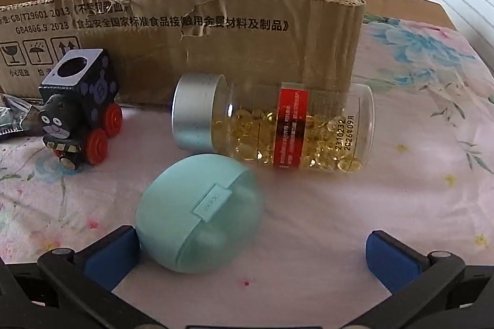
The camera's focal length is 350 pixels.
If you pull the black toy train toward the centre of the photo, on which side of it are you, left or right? right
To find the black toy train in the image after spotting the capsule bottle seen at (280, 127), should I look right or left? left
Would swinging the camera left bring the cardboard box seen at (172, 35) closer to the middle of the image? yes
